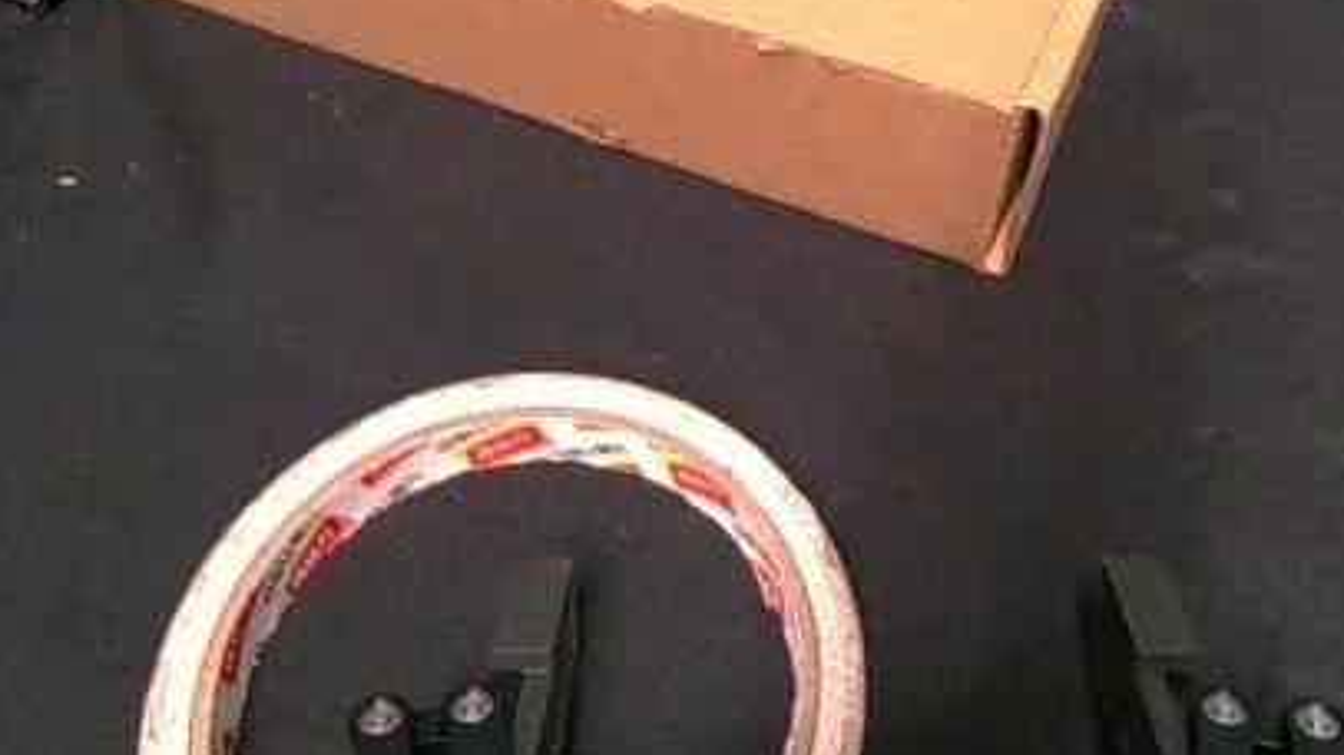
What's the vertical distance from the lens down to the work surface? Roughly 177 millimeters.
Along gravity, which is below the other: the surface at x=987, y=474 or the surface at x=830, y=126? The surface at x=987, y=474.
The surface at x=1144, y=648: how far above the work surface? Roughly 25 millimeters.
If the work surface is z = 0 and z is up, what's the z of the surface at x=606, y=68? Roughly 21 millimeters.
